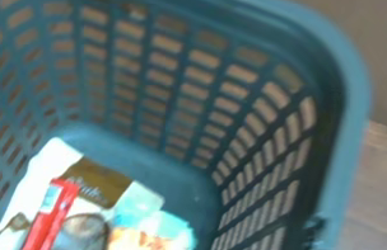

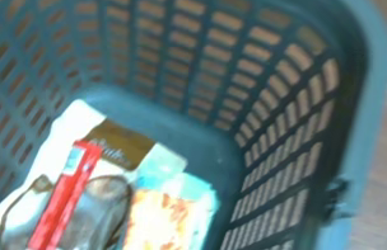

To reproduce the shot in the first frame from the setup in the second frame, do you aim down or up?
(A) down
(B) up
B
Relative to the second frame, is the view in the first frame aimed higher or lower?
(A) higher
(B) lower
A
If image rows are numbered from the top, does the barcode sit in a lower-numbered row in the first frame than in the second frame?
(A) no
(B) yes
A
